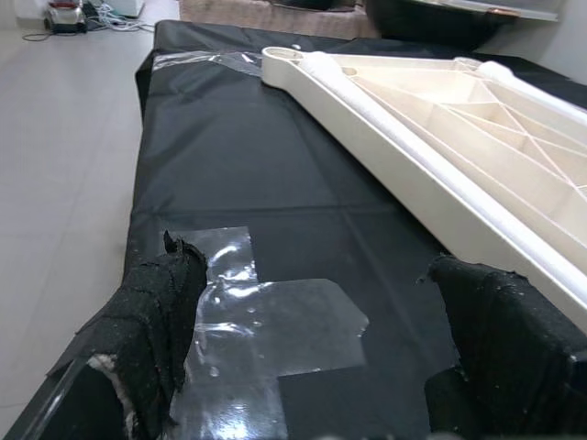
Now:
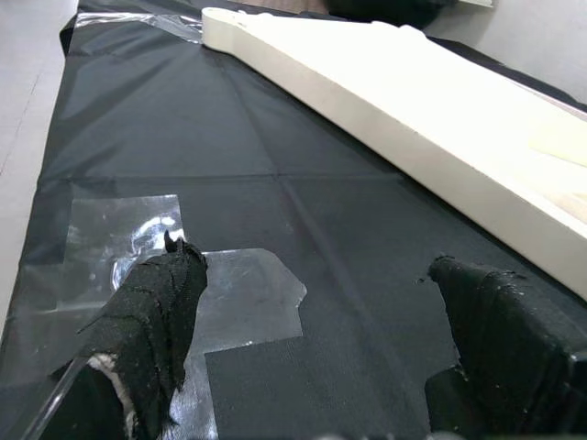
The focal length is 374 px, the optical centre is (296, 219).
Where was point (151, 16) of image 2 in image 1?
[218, 55]
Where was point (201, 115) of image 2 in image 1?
[265, 148]
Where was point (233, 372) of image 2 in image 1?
[303, 396]
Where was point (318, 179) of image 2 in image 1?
[376, 210]
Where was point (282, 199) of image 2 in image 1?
[343, 230]
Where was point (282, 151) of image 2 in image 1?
[341, 182]
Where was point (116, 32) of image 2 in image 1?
[187, 72]
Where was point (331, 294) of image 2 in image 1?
[391, 325]
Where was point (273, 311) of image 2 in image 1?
[337, 339]
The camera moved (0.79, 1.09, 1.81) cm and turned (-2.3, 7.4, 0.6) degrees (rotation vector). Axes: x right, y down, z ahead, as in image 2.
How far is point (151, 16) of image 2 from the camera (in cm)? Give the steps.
In image 1: (218, 55)
Lens distortion: small
Without the rotation = (218, 55) rotated by (2.3, -7.4, -0.6) degrees = (162, 31)
Shift in y = 31 - 16 = 15 px
Pixels from centre = 31 - 219 = -188 px
Depth = (focal length * move down - pixels from centre * move ahead) / shift = (374 * 1.09 - (-188) * 1.81) / 15 = (407.66 - (-340.28)) / 15 = 747.94 / 15 = 49.9 cm
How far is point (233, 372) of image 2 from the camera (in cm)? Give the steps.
In image 1: (303, 396)
Lens distortion: small
Without the rotation = (303, 396) rotated by (2.3, -7.4, -0.6) degrees = (257, 379)
Shift in x = 257 - 233 = 24 px
Pixels from centre = 257 - 296 = -39 px
Depth = (focal length * move right - pixels from centre * move ahead) / shift = (374 * 0.79 - (-39) * 1.81) / 24 = (295.46 - (-70.59)) / 24 = 366.05 / 24 = 15.3 cm
